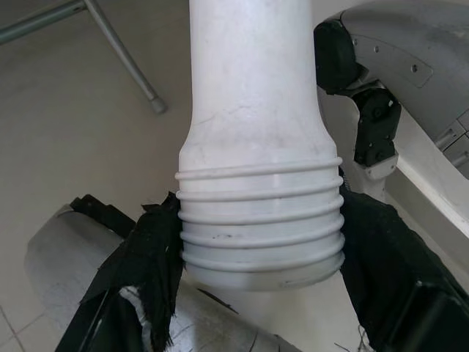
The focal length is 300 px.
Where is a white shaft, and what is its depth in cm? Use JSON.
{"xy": [259, 180], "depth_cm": 7.5}
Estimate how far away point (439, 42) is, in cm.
19.4
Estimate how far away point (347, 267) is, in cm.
8.5
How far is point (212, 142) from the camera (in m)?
0.082
